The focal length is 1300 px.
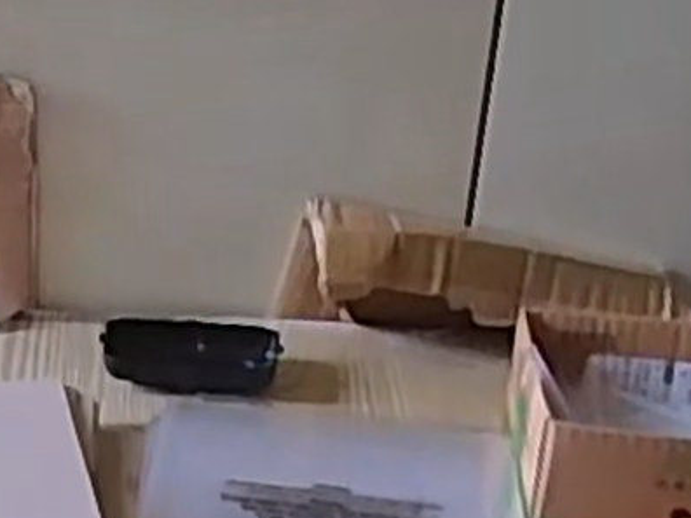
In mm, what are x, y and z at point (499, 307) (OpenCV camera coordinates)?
(96, 32, 877)

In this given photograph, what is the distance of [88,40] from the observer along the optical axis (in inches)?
32.75

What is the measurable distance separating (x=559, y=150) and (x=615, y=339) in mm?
146

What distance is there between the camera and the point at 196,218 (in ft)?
2.95

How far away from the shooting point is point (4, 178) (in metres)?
0.84

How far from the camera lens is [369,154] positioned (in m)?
0.89

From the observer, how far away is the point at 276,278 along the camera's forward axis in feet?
3.03

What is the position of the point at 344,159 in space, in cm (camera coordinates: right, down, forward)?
(-0.2, -6.7, 89.3)

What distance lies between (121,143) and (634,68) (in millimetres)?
330

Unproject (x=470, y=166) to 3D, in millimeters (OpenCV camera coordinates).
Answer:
(80, -61, 902)

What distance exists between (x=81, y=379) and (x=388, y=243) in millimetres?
216

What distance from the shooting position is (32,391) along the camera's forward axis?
2.436 feet

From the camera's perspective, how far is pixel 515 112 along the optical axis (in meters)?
0.89

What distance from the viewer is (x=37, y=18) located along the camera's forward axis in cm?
81.9

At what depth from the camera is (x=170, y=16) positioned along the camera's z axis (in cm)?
83.2

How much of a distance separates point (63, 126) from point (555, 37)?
320 mm
